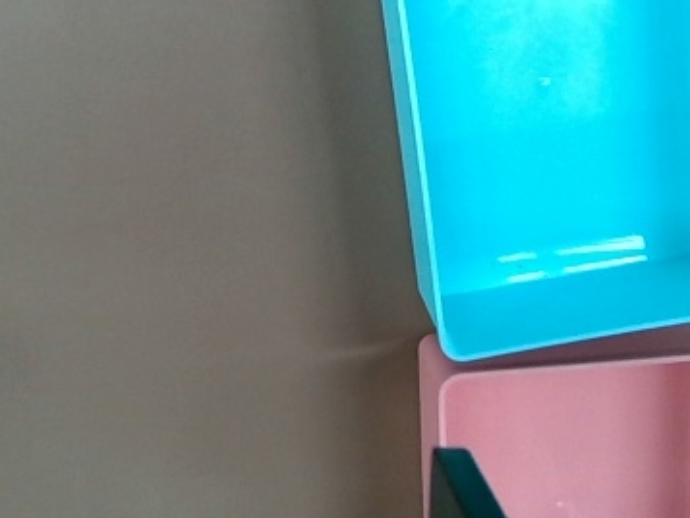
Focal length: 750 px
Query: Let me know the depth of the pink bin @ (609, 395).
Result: 61.9 cm
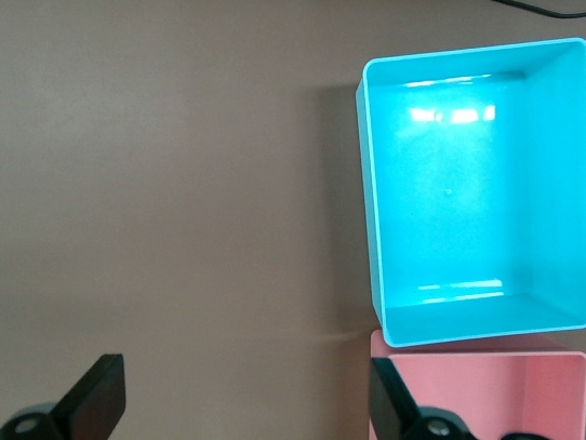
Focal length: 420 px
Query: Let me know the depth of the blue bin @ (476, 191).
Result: 56.0 cm
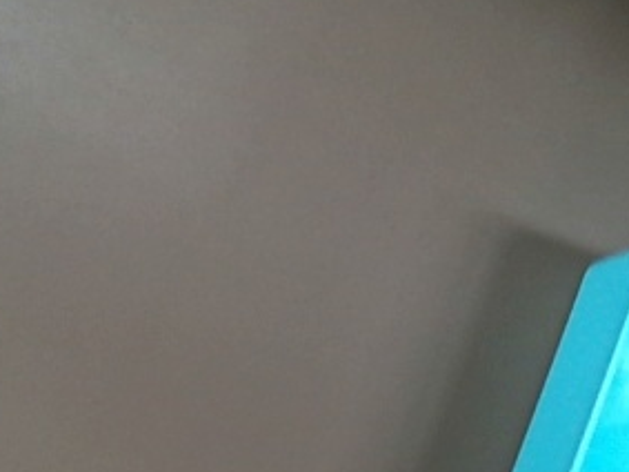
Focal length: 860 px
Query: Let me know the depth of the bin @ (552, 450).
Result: 47.4 cm
